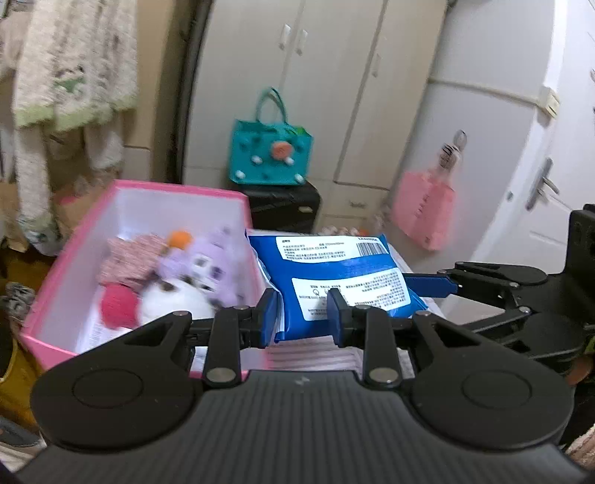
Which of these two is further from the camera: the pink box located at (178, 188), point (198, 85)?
point (198, 85)

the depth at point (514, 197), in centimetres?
76.7 centimetres

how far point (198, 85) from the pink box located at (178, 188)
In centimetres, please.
74.1 centimetres

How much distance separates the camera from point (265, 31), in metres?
0.852 metres

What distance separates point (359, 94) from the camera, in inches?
43.4 inches

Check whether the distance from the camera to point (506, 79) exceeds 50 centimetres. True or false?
true

